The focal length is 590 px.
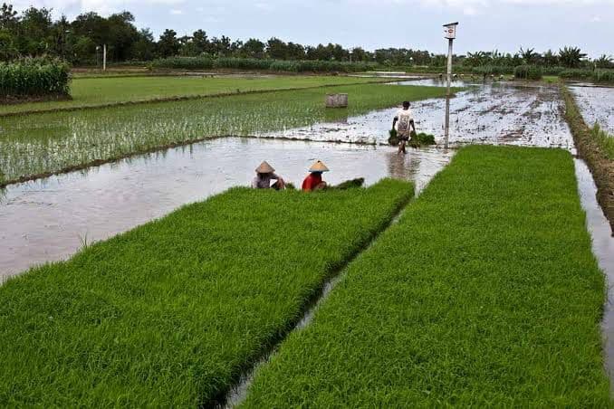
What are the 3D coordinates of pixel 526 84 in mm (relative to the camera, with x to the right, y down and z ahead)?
(17674, -9657, 47094)

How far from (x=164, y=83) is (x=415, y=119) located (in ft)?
63.6

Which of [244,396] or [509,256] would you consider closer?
[244,396]

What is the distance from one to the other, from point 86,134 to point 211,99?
1137 centimetres

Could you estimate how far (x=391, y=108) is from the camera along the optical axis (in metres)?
23.2

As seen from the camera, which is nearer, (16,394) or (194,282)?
(16,394)

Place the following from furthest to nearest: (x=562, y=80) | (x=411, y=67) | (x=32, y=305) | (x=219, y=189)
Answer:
(x=411, y=67), (x=562, y=80), (x=219, y=189), (x=32, y=305)

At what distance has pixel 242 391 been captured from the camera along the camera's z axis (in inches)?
139

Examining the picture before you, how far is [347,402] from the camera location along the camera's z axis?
319 centimetres

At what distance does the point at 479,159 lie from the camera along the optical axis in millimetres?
10594

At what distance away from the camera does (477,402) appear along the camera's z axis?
321cm

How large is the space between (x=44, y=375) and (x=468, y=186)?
6.41 metres

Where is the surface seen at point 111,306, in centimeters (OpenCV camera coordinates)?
(-141, 74, 422)

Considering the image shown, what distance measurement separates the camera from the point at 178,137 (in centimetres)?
1371

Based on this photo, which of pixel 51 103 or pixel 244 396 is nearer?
pixel 244 396

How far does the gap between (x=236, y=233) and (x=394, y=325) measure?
8.09ft

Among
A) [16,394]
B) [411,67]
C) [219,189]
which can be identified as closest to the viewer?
[16,394]

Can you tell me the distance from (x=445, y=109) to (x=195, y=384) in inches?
860

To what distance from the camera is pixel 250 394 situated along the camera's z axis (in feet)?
10.8

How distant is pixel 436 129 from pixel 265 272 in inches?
496

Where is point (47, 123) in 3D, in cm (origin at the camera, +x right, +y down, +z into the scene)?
(-689, -215, 1554)

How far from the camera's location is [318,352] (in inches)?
145

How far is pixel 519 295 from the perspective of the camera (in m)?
4.58
